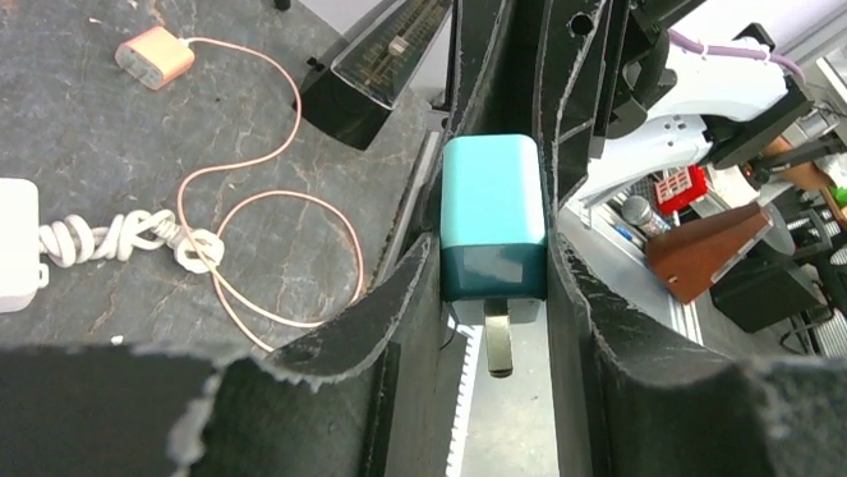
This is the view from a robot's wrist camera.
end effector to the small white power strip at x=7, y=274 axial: 75 millimeters
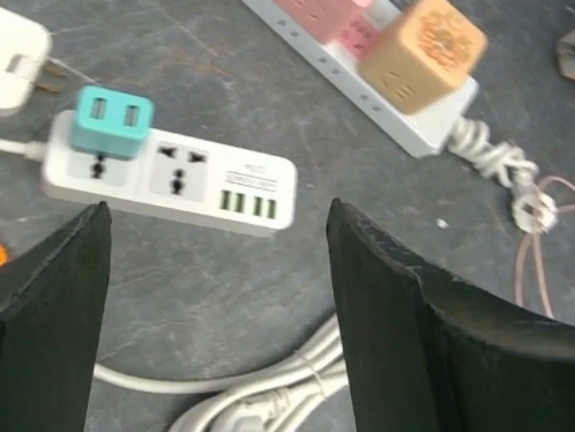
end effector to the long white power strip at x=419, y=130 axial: 202 millimeters
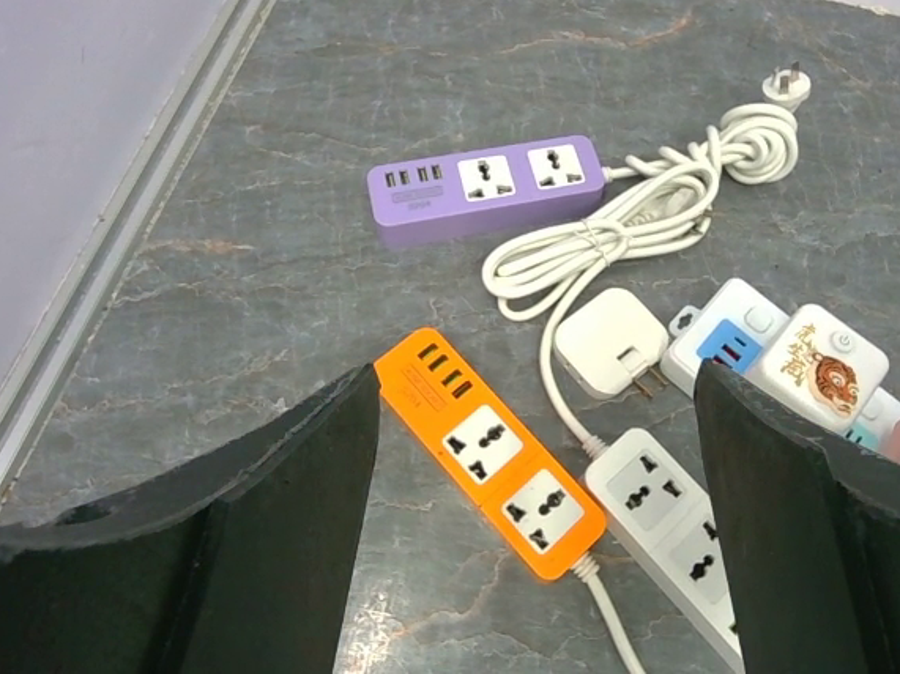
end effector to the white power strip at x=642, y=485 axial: 81 millimeters
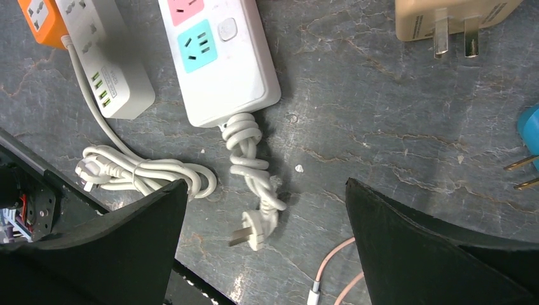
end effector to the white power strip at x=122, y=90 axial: 132 millimeters
